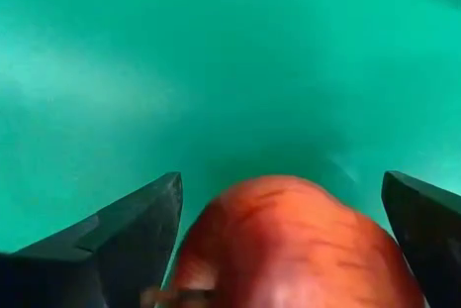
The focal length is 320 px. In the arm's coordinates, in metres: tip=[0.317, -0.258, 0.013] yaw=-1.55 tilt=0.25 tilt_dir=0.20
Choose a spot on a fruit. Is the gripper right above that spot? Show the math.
Fruit: pixel (292, 243)
Going straight down, the gripper lands at: (289, 185)
Error right in the image ~ -0.001 m
Error up in the image ~ -0.003 m
Image right, in the arm's axes = (cos(yaw), sin(yaw)) = (cos(-1.55), sin(-1.55)) = (0.021, -1.000)
Image up, in the arm's axes = (-sin(yaw), cos(yaw)) = (1.000, 0.021)
Move = error right * image right + error up * image up = -0.001 * (0.021, -1.000) + (-0.003) * (1.000, 0.021) = (-0.003, 0.001) m
New position = tip + move = (0.317, -0.258) + (-0.003, 0.001) = (0.314, -0.257) m
Length of the move = sqrt((-0.003)**2 + 0.001**2) = 0.003 m
Lined up (within 0.02 m)? 0.003 < 0.02, so yes
